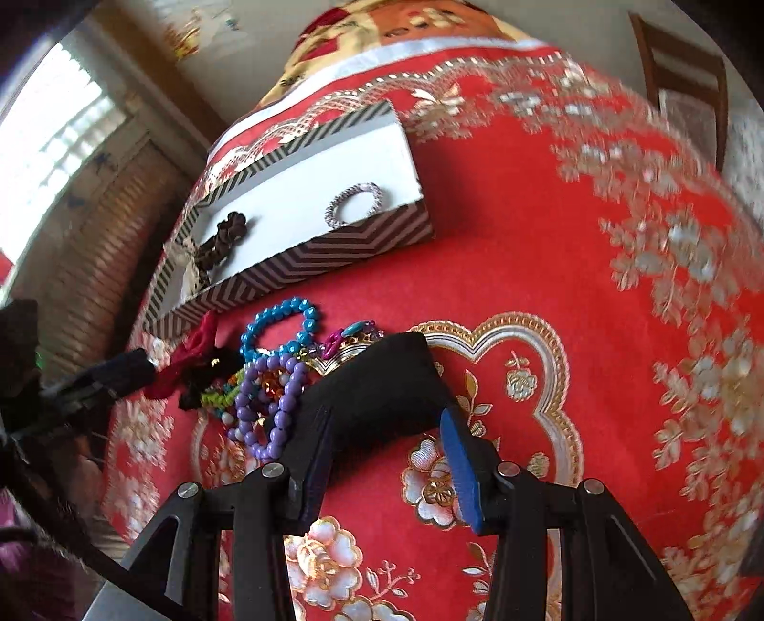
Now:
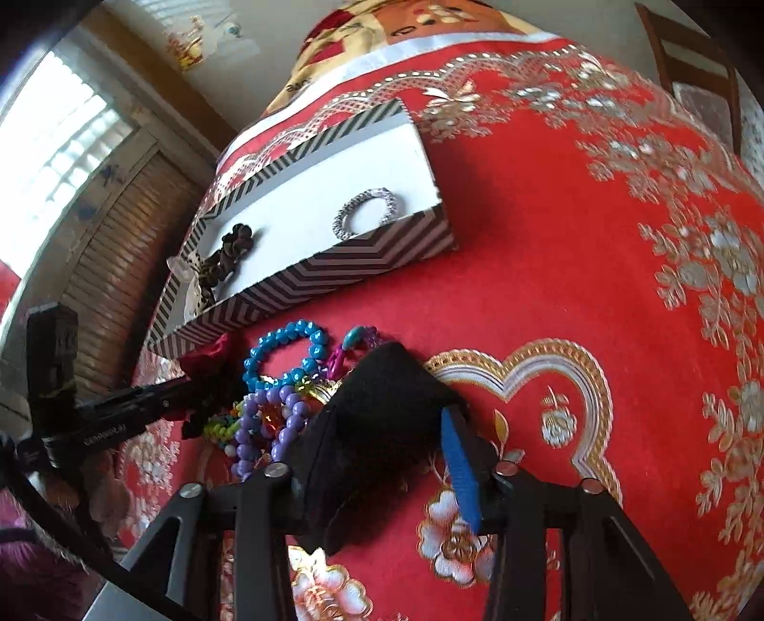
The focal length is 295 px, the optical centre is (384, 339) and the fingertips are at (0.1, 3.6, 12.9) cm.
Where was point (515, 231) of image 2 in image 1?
[488, 223]
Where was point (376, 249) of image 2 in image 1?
[364, 235]
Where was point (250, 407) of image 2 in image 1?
[250, 373]
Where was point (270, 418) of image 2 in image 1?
[268, 383]
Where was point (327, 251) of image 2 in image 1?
[321, 237]
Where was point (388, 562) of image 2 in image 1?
[375, 509]
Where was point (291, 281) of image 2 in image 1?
[288, 262]
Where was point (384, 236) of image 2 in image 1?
[372, 225]
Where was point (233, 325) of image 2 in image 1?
[230, 303]
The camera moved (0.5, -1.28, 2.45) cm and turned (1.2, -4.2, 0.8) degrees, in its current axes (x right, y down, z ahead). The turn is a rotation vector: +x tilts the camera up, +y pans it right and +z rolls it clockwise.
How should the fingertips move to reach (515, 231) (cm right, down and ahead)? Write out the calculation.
In image 1: (488, 223)
Lens distortion: too large to triangulate
Depth by eye ~ 15.5 cm
Right of the camera ~ 7.8 cm
Down from the camera ~ -6.4 cm
From the fingertips = (right, down, depth) - fingertips = (7.8, -6.4, 15.5) - (0.1, 3.6, 12.9) = (7.7, -10.0, 2.6) cm
Would closing now pinch that exact spot? no
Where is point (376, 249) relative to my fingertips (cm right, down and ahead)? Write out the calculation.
In image 1: (364, 235)
Lens distortion: small
With the camera's turn undone = (364, 235) rotated by (-1.2, 4.2, -0.8) degrees = (384, 242)
Shift in x = 384 - 376 = 8 px, too small to triangulate
Depth by eye ~ 16.0 cm
Right of the camera ~ -0.5 cm
Down from the camera ~ -5.1 cm
From the fingertips = (right, down, depth) - fingertips = (-0.5, -5.1, 16.0) - (0.1, 3.6, 12.9) = (-0.6, -8.7, 3.1) cm
Would closing now pinch that exact spot? no
